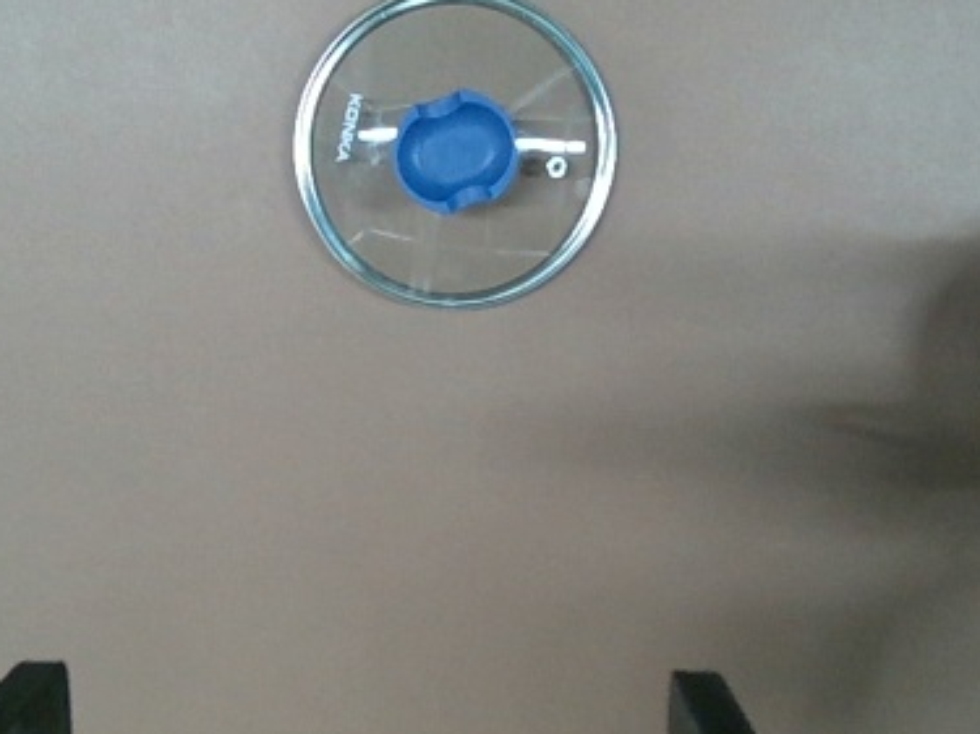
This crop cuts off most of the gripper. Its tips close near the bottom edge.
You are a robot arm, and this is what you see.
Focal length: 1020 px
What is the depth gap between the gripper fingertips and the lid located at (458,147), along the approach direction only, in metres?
Approximately 0.356 m.
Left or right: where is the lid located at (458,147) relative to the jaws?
The answer is right.
